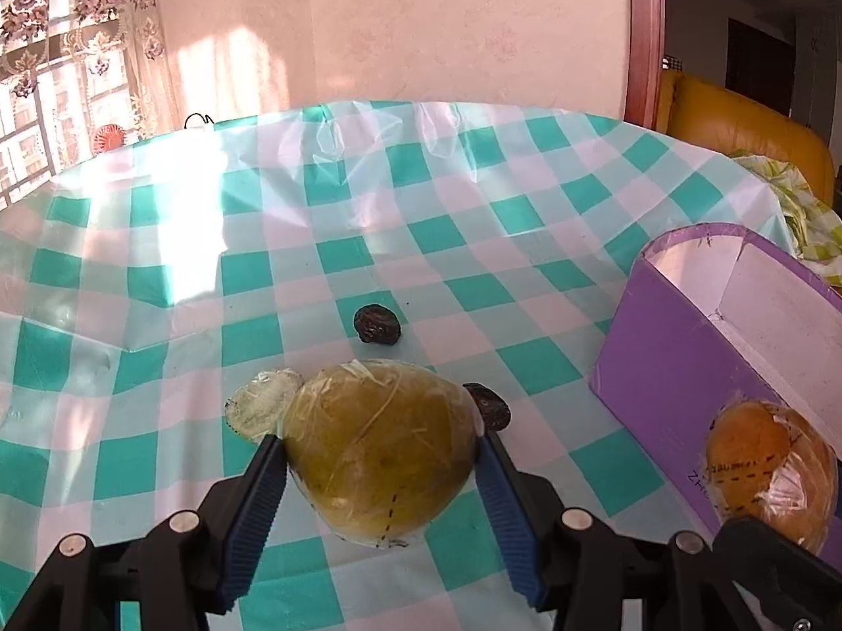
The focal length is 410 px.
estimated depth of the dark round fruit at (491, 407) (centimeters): 25.6
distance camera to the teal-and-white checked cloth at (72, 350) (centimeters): 28.8
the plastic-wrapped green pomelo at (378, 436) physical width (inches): 2.1
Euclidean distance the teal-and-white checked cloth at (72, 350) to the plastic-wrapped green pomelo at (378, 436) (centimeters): 33.6
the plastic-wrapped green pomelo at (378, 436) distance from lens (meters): 0.101
